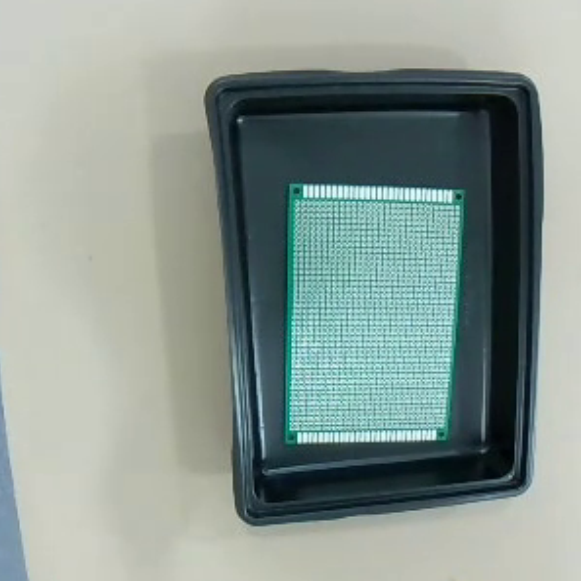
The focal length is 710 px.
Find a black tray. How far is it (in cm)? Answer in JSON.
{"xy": [454, 130], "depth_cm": 29.1}
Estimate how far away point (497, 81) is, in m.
0.258
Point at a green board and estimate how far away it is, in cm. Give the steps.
Position in the image: (372, 251)
Endpoints: (372, 442), (376, 185)
Size in the image = √((376 − 372)² + (442 − 185)²) = 257 px
Actual size ≈ 11.9 cm
Distance = focal length × actual size ÷ size in the image = 710 × 11.9 ÷ 257 = 32.9 cm
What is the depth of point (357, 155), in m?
0.293
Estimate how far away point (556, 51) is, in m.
0.284
